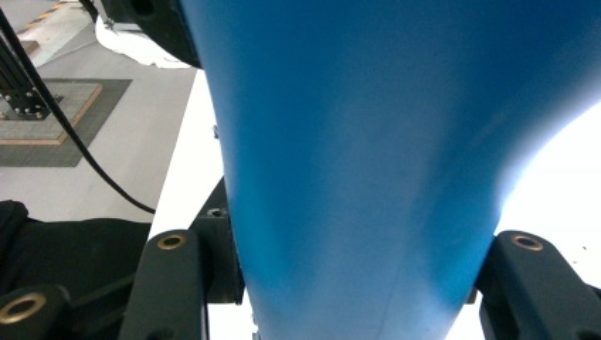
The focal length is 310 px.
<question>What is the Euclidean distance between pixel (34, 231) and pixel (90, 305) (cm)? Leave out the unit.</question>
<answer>36.2</answer>
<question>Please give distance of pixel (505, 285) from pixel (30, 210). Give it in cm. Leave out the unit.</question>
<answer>140.2</answer>
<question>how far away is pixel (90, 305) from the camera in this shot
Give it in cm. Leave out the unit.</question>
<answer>6.1</answer>
